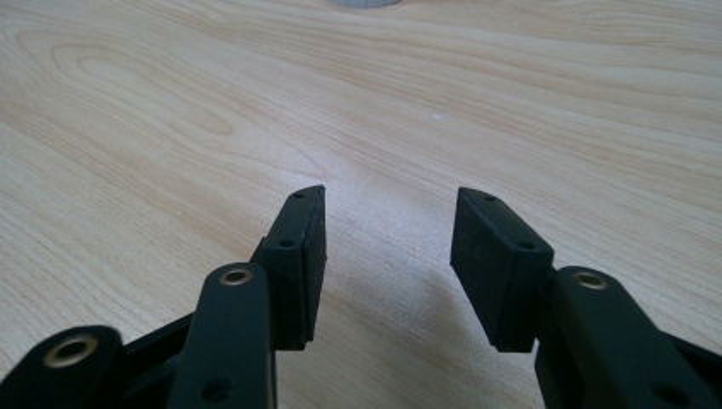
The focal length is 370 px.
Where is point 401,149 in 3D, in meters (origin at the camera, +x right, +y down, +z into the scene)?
(0.016, -0.022, 0.148)

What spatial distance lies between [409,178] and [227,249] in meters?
0.071

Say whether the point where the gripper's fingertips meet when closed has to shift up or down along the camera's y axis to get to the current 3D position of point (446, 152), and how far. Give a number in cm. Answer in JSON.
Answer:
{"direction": "up", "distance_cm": 2.7}

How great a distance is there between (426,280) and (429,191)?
0.112 ft

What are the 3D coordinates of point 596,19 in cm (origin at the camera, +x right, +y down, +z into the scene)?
(11.9, -9.3, 18.4)

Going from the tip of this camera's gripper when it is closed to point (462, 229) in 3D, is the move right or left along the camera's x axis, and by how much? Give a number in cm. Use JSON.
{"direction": "right", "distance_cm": 1.7}

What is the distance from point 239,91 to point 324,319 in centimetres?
11.3

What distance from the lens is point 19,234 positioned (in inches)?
5.32

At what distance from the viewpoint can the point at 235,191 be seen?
0.141m

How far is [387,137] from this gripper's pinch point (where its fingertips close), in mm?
51

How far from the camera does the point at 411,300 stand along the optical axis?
0.116m

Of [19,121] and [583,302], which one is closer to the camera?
[583,302]

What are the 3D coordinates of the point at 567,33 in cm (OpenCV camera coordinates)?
(10.1, -8.4, 18.0)

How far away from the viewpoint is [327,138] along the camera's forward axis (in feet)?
0.499

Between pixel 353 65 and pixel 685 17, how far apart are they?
0.543 ft

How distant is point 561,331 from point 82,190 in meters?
0.167

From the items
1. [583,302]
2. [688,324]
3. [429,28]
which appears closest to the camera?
[583,302]

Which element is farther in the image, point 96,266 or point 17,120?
point 17,120

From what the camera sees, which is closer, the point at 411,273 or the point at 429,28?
the point at 411,273

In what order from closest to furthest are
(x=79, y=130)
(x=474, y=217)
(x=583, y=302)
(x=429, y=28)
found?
(x=583, y=302)
(x=474, y=217)
(x=79, y=130)
(x=429, y=28)

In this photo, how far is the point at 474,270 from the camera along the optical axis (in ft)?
0.289

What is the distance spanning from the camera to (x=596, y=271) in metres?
0.070

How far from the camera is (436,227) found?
12.9cm

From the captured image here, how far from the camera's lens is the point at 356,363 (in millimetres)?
107

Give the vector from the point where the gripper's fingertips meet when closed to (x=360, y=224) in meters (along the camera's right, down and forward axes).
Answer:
(-0.009, 0.000, 0.019)

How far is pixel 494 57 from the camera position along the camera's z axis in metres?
0.173

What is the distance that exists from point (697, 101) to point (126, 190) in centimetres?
23.4
